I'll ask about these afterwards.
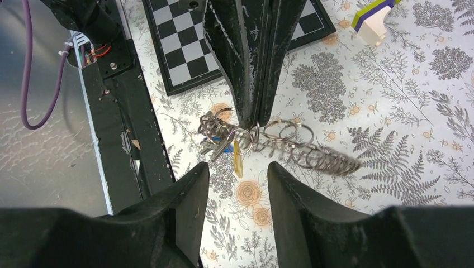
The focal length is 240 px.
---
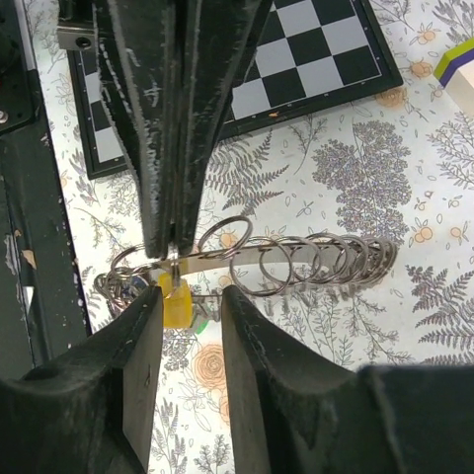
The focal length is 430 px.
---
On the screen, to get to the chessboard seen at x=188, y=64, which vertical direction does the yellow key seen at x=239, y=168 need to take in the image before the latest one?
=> up
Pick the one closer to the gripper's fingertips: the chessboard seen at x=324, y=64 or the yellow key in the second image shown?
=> the yellow key
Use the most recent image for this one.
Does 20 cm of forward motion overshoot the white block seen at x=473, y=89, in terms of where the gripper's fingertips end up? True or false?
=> false
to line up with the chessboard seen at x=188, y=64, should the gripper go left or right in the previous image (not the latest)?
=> left
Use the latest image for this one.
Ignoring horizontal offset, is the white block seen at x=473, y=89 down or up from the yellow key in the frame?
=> up
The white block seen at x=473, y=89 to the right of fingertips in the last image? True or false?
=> true
